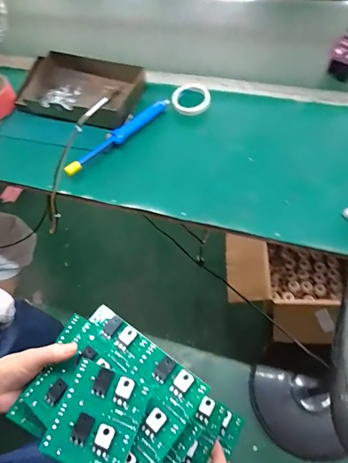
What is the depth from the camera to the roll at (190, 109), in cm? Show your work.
Edges: (171, 99), (210, 99)
Physical size across the line of sight: about 10.1 cm
Size in pixels = 210 - 171 = 39 px
Focal length: about 350 px
Distance from the camera = focal length * physical size / size in pixels = 350 * 10.1 / 39 = 90.6 cm
